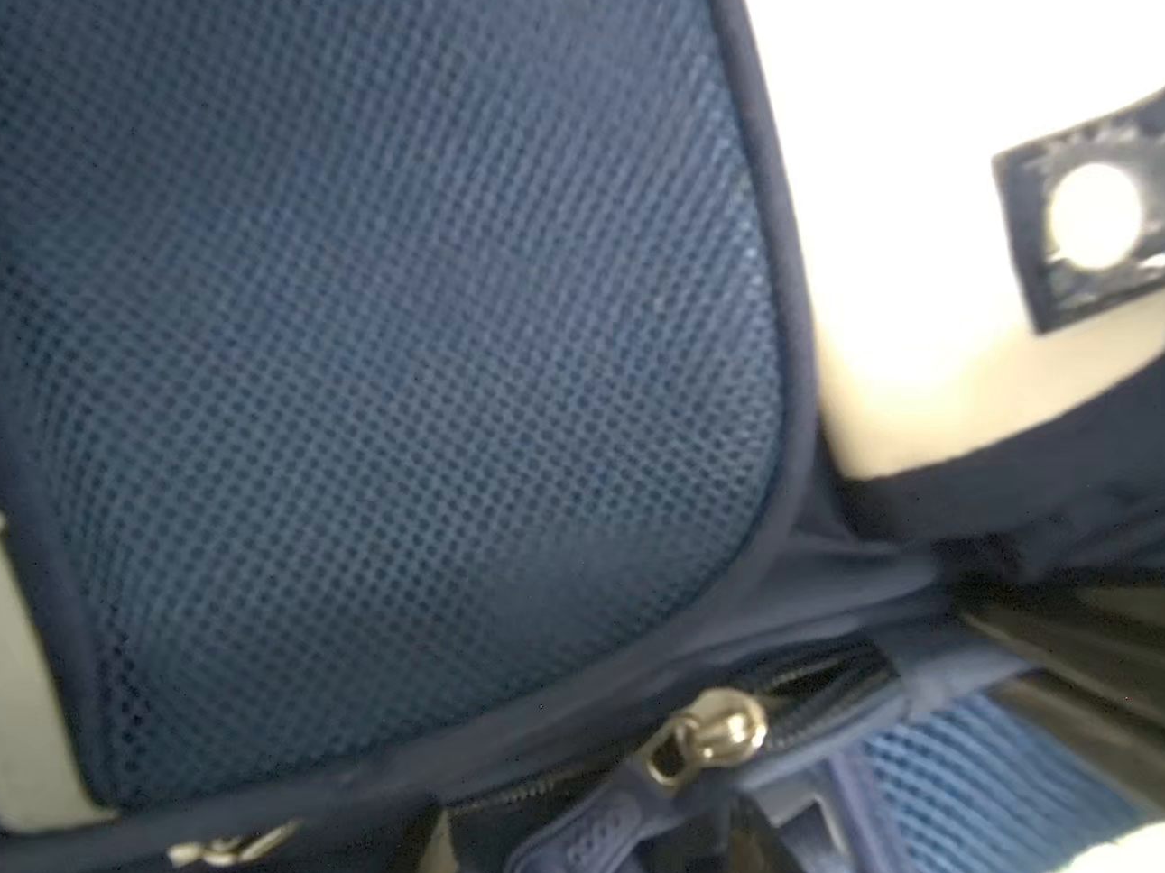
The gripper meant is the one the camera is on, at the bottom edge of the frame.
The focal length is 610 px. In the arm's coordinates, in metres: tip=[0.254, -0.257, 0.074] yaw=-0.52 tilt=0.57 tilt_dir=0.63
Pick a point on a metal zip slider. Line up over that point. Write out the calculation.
Metal zip slider: pixel (725, 726)
Spot straight below the gripper: (578, 836)
Gap right in the image ≈ 0.018 m
Gap up in the image ≈ 0.019 m
Image right, in the arm's axes = (cos(yaw), sin(yaw)) = (cos(-0.52), sin(-0.52)) = (0.868, -0.497)
Image up, in the arm's axes = (-sin(yaw), cos(yaw)) = (0.497, 0.868)
Move = gap right · image right + gap up · image up = 0.018 · (0.868, -0.497) + 0.019 · (0.497, 0.868) = (0.025, 0.008) m
New position = tip + move = (0.254, -0.257) + (0.025, 0.008) = (0.279, -0.249) m
Distance to move = √(0.025² + 0.008²) = 0.026 m
Lined up to begin with (within 0.02 m)? 0.026 ≥ 0.02, so no
